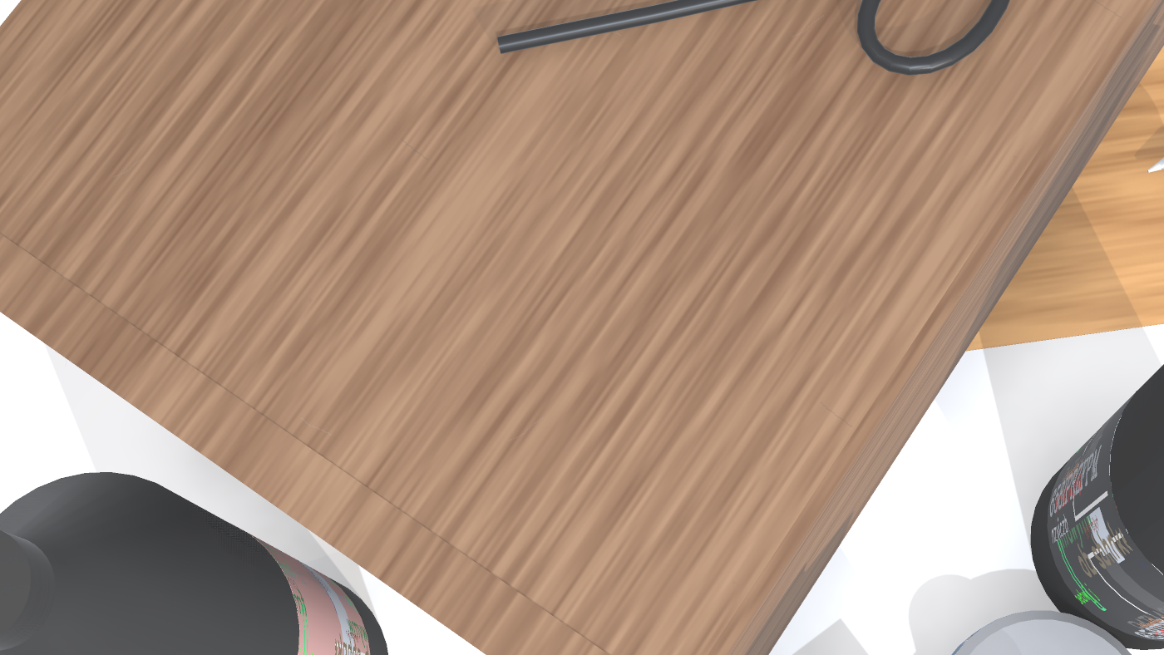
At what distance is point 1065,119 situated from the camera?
0.437 m

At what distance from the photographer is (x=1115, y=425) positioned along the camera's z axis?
56.5 centimetres

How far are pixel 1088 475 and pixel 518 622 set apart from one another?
0.870 ft

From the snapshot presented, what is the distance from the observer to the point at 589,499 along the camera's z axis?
42.1 centimetres

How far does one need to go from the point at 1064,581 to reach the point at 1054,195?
0.517ft

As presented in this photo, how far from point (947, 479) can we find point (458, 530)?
34.9 cm

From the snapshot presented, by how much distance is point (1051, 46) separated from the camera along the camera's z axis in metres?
0.443

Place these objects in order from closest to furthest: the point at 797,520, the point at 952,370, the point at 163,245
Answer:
1. the point at 797,520
2. the point at 163,245
3. the point at 952,370

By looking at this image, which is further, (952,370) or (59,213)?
(952,370)

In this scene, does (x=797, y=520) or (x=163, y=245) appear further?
(x=163, y=245)

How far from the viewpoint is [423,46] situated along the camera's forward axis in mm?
459

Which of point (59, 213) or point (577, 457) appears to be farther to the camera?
point (59, 213)

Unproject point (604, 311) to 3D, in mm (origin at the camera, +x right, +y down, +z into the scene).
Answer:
(6, -4, 434)

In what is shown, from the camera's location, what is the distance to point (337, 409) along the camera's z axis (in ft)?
1.421

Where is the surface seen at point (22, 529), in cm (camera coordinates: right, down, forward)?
(-15.3, 5.5, 45.4)

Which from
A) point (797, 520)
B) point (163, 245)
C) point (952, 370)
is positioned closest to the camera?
point (797, 520)

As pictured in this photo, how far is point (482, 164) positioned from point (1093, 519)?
0.273m

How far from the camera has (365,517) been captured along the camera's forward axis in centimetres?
42.4

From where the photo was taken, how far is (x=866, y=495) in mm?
656

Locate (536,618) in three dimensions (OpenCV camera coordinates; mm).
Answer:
(-11, 72, 413)

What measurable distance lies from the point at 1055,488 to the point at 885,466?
0.068 metres

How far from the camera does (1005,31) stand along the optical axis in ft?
1.462

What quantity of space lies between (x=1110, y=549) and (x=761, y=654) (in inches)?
5.18
